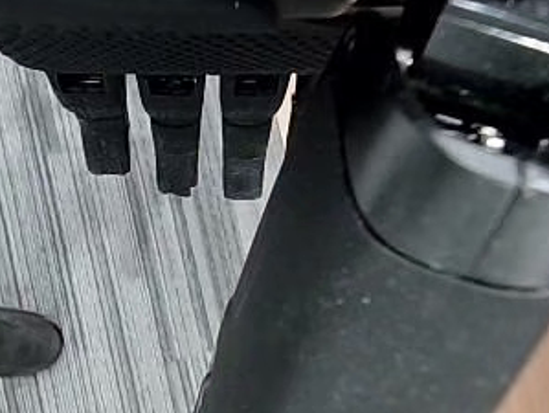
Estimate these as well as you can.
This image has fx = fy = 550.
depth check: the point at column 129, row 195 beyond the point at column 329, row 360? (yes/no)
yes
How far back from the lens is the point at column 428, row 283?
6.6 cm
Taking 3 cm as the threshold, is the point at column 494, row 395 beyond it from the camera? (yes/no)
yes
